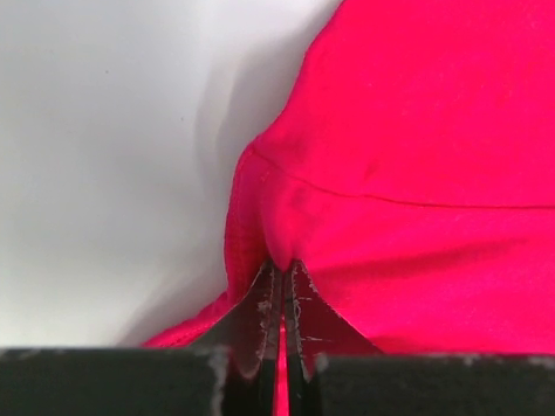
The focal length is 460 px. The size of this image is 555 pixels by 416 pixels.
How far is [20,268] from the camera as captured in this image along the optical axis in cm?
13.3

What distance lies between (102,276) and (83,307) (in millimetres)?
13

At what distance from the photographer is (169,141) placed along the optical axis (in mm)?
128

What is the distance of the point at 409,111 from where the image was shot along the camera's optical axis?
0.466ft

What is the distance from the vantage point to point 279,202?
14.3 cm

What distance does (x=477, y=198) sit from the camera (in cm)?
15.9

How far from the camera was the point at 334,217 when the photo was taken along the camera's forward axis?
5.85 inches

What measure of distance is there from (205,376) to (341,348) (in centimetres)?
4.9

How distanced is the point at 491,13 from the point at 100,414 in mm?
149

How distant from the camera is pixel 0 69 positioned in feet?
0.361

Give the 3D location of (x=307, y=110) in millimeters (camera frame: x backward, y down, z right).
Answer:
(-137, -29, 9)

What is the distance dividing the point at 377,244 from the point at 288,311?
0.215 feet

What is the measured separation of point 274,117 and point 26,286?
89 millimetres

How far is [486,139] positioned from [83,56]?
124 mm

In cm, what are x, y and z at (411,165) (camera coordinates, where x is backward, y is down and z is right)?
(-14.9, -1.4, 4.4)

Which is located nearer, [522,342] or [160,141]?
[160,141]

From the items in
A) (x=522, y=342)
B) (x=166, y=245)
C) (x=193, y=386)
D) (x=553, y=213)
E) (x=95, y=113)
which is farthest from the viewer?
(x=522, y=342)

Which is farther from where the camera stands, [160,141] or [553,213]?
[553,213]

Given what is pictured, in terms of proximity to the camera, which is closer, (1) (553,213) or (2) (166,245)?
(2) (166,245)

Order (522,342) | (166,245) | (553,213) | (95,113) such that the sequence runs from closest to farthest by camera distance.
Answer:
(95,113) → (166,245) → (553,213) → (522,342)

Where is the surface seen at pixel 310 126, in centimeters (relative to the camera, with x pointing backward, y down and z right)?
(-13.8, -2.4, 1.0)

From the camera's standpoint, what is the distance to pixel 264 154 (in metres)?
0.139

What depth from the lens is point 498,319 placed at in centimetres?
18.3
